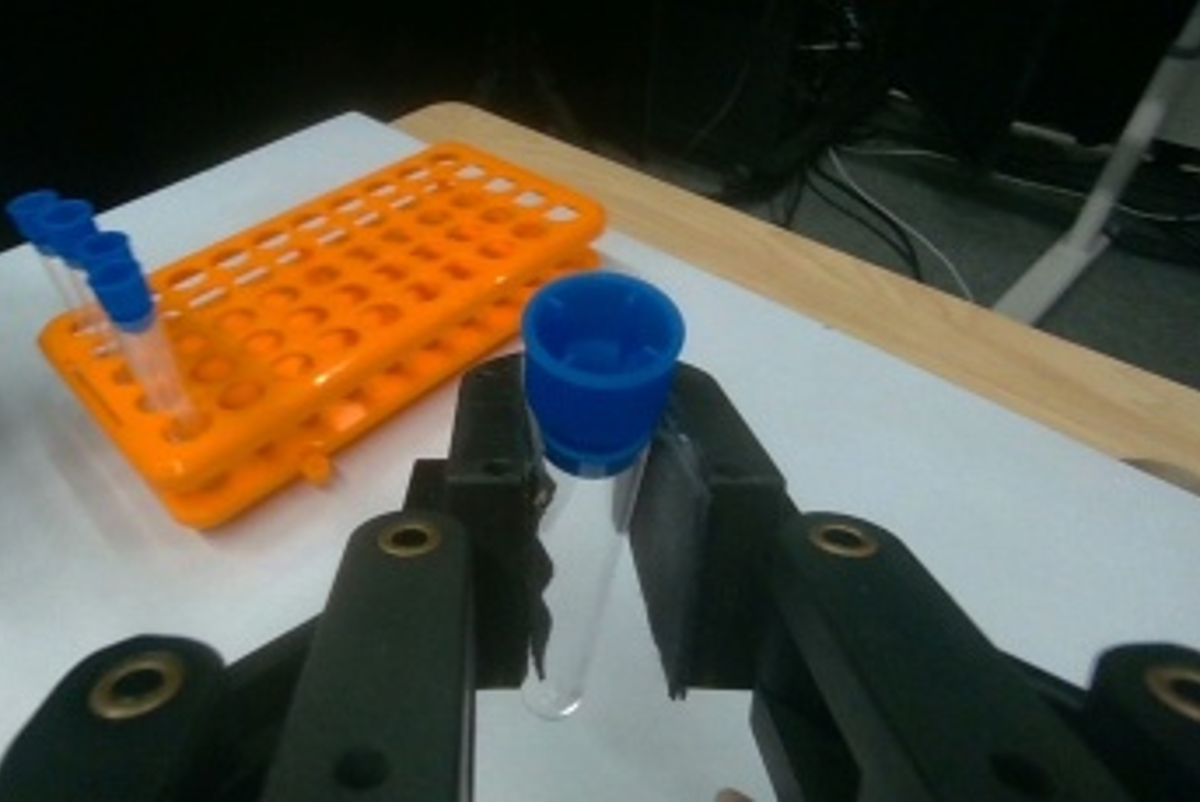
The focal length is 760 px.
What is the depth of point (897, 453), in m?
0.315
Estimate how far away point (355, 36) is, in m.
1.281
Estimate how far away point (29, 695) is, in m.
0.254
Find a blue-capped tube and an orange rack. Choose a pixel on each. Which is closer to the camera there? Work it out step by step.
Blue-capped tube: at (117, 281), depth ≈ 23.0 cm
Orange rack: at (351, 302), depth ≈ 33.3 cm
Depths: 23.0 < 33.3
Closer: blue-capped tube
